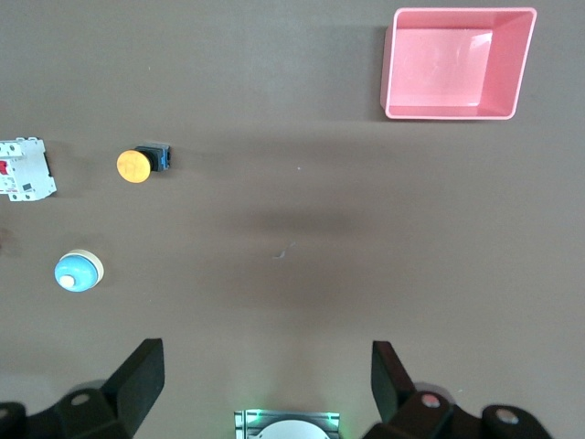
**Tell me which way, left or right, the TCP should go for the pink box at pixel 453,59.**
Right.

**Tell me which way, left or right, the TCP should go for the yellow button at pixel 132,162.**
Left.

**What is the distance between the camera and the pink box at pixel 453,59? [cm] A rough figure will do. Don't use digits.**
Forty-four centimetres.

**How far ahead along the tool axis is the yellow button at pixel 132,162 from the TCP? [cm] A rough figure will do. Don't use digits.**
Twenty-seven centimetres.

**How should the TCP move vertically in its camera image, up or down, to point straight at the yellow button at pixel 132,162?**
Up.

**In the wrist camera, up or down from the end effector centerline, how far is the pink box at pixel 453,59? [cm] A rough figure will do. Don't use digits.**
Twenty-three centimetres up.

